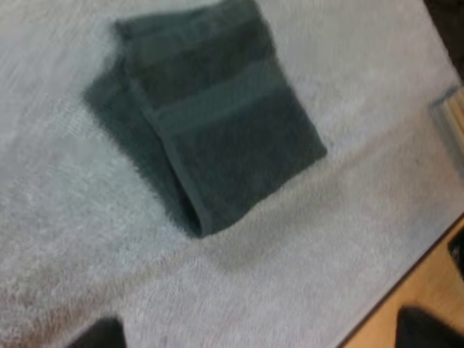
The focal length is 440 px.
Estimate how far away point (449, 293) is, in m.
0.484
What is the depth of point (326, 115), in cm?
42.9
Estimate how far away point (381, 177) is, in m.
0.463
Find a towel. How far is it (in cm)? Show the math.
Pixel: (197, 96)
Opposite edges: (143, 17), (274, 191)
Apparent size = √((274 - 143)² + (191 - 17)²) = 218 px
True size ≈ 17.0 cm
Depth = focal length · true size / apparent size = 440 · 17.0 / 218 = 34.3 cm
